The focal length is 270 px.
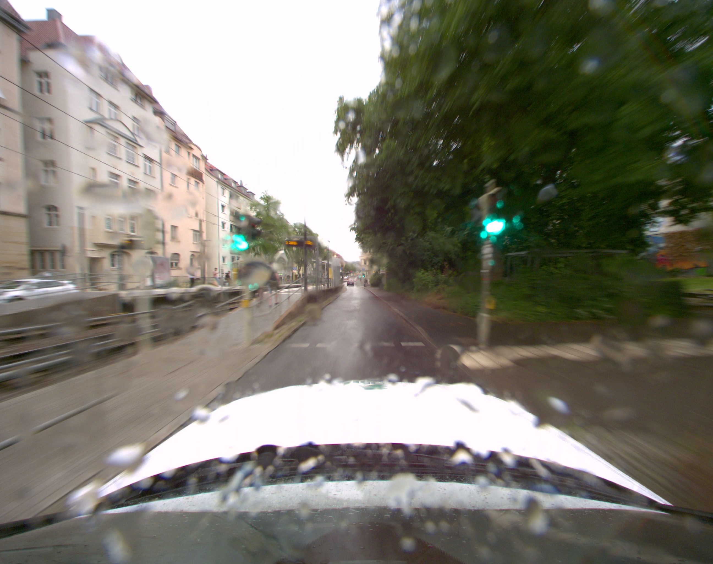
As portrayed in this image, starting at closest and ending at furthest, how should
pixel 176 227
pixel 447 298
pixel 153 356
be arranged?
pixel 153 356 < pixel 447 298 < pixel 176 227

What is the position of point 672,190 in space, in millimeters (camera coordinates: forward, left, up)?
(12128, -14127, 4008)

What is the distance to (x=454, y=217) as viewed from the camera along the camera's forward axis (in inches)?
396

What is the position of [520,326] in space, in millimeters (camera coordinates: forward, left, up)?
(7786, -4646, -1325)

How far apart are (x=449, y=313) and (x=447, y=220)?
3721mm

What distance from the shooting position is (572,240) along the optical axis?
2031 centimetres

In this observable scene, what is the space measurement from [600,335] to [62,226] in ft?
109

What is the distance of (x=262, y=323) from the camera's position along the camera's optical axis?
26.4 feet

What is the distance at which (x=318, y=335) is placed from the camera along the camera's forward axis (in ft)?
24.6

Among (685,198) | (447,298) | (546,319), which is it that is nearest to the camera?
(546,319)

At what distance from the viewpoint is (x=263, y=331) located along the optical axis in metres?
7.28

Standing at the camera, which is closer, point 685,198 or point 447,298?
point 447,298

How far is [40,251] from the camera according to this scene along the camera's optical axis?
70.3ft

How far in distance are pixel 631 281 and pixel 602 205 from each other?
796 inches

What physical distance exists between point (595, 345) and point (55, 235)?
110ft

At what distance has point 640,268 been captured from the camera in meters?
29.0

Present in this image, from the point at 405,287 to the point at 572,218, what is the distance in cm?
1421

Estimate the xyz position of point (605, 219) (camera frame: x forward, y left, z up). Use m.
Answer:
(15.52, -14.17, 3.46)

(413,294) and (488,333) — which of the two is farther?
(413,294)

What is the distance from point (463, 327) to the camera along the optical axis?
7.78m

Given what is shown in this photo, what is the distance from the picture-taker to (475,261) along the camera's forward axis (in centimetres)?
1113

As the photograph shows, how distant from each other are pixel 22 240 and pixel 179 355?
23.1m

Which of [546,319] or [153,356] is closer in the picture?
[153,356]
